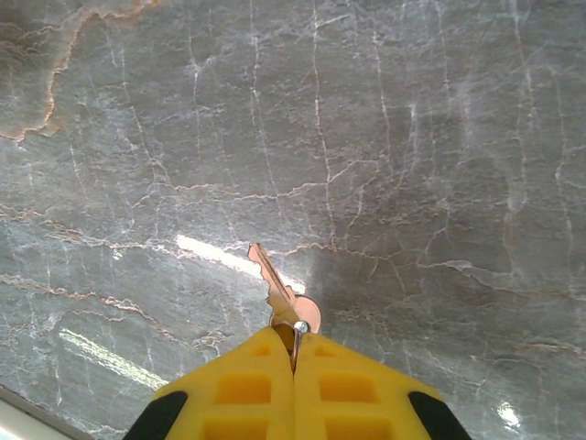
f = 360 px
Give me the depth of the spot at pixel column 124, row 51. Reply in plain English.
Close to 4.7 inches.

Which one is deeper in the image, the spot at pixel column 188, row 286 or the grey marbled table at column 412, row 137? Reply in plain English.
Probably the spot at pixel column 188, row 286.

whats closer to the camera the spot at pixel column 65, row 31 or the spot at pixel column 475, row 339
Reply in plain English.
Going with the spot at pixel column 475, row 339.

How much distance separates the camera from the spot at pixel column 110, row 337? Reply in plain English.
5.6 inches, roughly.

How far into the scene is the spot at pixel column 469, row 379, counting from the camera? Reply in plain English.
Somewhere near 4.1 inches.

What's the camera's distance to the spot at pixel column 352, row 312? Reply in plain English.
Around 4.4 inches.

